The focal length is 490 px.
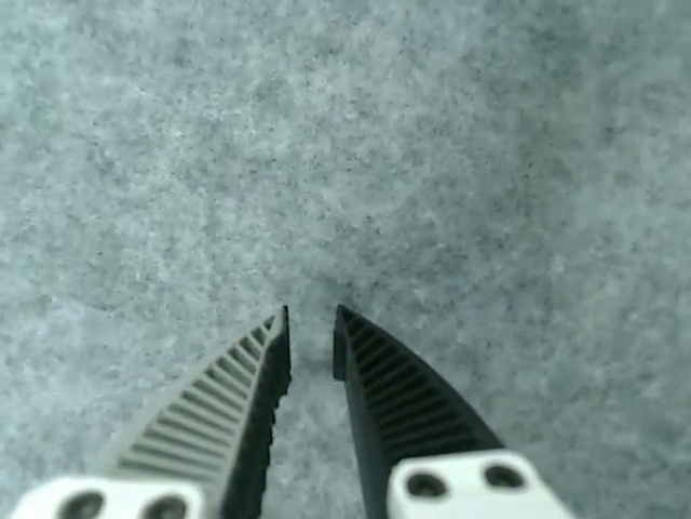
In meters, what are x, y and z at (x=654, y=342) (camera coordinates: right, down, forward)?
(0.089, 0.023, 0.141)

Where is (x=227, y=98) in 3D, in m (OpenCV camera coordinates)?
(-0.032, -0.044, 0.133)

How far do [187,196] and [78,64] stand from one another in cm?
4.5

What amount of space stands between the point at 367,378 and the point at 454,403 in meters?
0.019

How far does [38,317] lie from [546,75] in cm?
15.5

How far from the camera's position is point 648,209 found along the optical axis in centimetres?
13.9

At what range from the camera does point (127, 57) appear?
0.430ft

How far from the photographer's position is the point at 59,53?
0.130m

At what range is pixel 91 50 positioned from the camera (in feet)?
0.428

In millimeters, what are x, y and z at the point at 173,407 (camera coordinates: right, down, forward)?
(-33, 27, 92)

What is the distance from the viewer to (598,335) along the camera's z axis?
0.140 m

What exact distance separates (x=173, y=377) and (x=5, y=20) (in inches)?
4.17

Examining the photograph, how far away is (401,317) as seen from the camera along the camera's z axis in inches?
5.42

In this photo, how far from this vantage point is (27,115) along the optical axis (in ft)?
0.428

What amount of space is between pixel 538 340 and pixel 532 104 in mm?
66

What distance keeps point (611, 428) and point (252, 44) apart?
0.148 metres

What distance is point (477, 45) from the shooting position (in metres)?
0.135

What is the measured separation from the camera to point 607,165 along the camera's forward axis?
0.138 m
